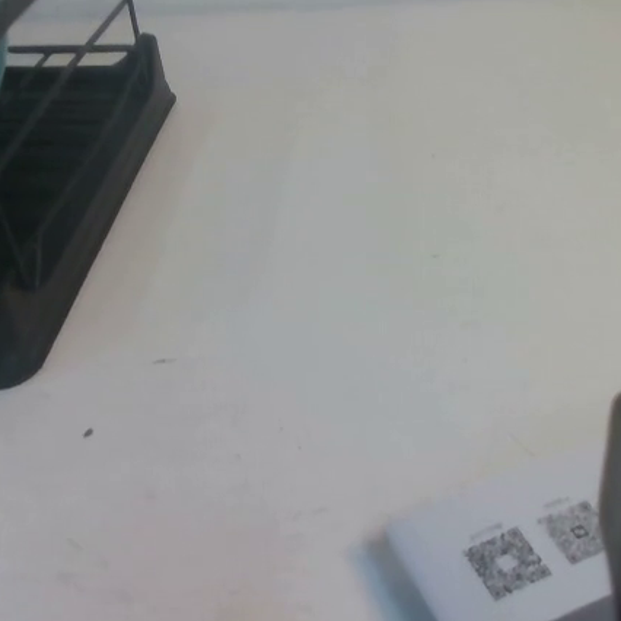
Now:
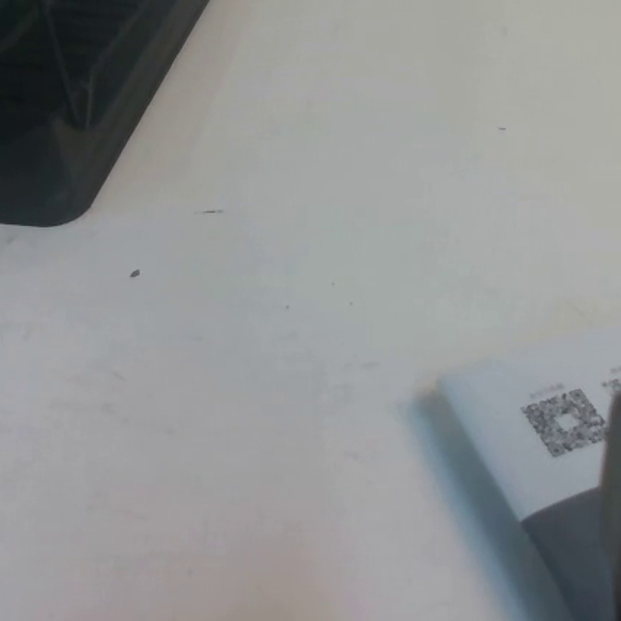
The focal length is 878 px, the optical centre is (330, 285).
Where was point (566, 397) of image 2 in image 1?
[504, 536]
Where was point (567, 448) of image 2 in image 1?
[508, 590]
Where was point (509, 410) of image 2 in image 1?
[452, 553]
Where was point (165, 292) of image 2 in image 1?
[118, 449]
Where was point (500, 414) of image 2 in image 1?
[444, 559]
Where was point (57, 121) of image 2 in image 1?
[7, 288]
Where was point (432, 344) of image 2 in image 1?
[378, 485]
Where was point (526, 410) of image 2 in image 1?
[468, 553]
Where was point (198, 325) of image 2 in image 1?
[152, 482]
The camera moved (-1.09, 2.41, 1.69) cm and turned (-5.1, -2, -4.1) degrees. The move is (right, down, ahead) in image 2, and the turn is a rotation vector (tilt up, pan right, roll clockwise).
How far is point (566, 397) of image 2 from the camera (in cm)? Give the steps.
Match in image 1: (504, 536)
Lens distortion: small
Without the rotation = (504, 536) rotated by (5.1, 2, 4.1) degrees = (517, 467)
Disparity in y = 467 − 397 = 70 px
Pixels from centre = 467 − 285 = 182 px
Depth = (focal length × move down − pixels from centre × move ahead) / disparity = (878 × 2.41 − 182 × 1.69) / 70 = (2115.98 − 307.58) / 70 = 1808.4 / 70 = 25.8 cm
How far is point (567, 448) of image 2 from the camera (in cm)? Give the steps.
Match in image 1: (508, 590)
Lens distortion: small
Without the rotation = (508, 590) rotated by (5.1, 2, 4.1) degrees = (516, 519)
Disparity in y = 519 − 448 = 71 px
Pixels from centre = 519 − 285 = 234 px
Depth = (focal length × move down − pixels from centre × move ahead) / disparity = (878 × 2.41 − 234 × 1.69) / 71 = (2115.98 − 395.46) / 71 = 1720.52 / 71 = 24.2 cm
